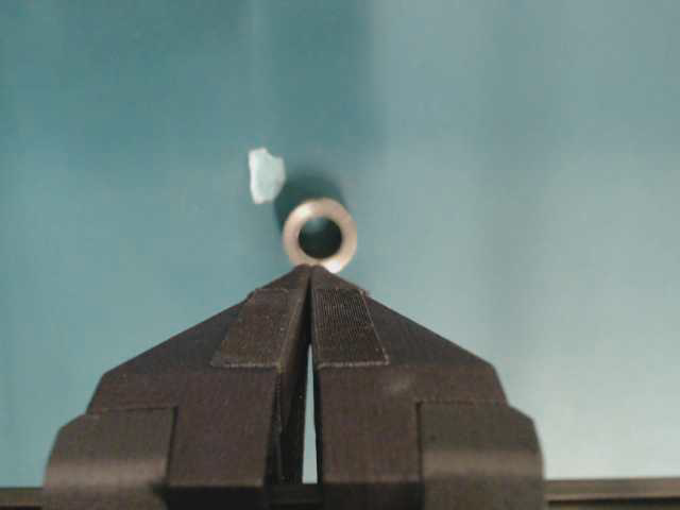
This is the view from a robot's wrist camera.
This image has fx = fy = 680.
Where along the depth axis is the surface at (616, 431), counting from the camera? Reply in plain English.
Looks like 25.2 cm.
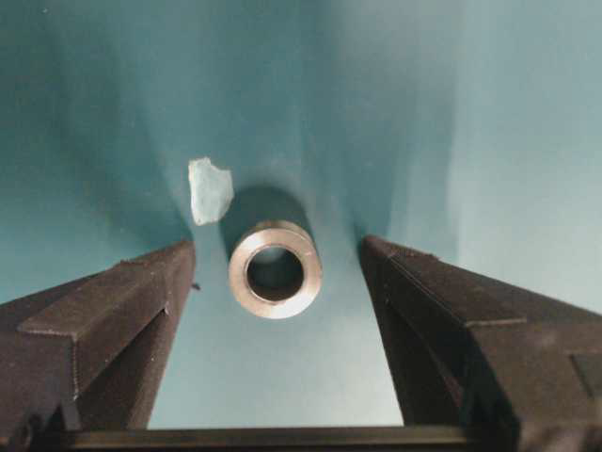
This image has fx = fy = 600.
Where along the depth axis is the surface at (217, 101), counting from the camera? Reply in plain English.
Looks like 15.3 cm.
